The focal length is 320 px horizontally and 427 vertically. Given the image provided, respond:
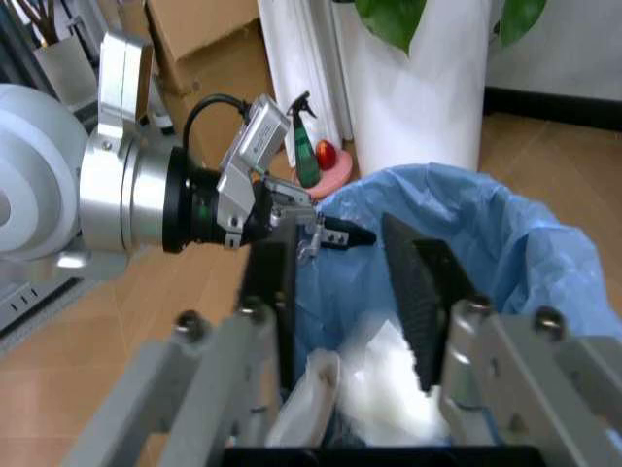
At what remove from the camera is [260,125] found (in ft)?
0.796

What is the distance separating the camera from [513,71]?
38.86 inches

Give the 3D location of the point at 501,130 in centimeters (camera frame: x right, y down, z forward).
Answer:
(62.3, -25.0, 99.2)

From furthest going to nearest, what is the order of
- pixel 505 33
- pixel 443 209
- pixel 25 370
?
pixel 25 370 > pixel 505 33 > pixel 443 209

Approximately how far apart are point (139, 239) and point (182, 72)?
92.7 cm

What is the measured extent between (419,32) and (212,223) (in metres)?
0.578

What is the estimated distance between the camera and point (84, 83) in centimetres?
288.7

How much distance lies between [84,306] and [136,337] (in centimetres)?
31.3

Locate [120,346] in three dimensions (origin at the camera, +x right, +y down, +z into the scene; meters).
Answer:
(-0.511, 0.229, 0.861)

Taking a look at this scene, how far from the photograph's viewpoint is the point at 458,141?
2.563ft

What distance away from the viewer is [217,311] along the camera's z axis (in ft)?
2.769

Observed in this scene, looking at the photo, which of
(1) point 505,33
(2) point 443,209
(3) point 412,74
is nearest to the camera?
(2) point 443,209

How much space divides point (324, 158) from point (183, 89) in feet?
1.655

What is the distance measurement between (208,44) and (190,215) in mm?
896

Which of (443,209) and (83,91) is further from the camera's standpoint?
(83,91)

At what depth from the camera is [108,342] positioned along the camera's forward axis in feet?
2.913

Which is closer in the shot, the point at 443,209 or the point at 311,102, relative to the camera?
the point at 443,209

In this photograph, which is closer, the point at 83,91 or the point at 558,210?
the point at 558,210

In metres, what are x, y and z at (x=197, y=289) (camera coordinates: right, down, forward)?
(-0.322, 0.119, 0.931)

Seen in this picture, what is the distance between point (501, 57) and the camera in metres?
1.000

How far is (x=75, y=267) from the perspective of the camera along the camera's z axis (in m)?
0.249

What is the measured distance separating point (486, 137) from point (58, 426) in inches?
52.21

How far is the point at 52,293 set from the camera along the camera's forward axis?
1.084 metres
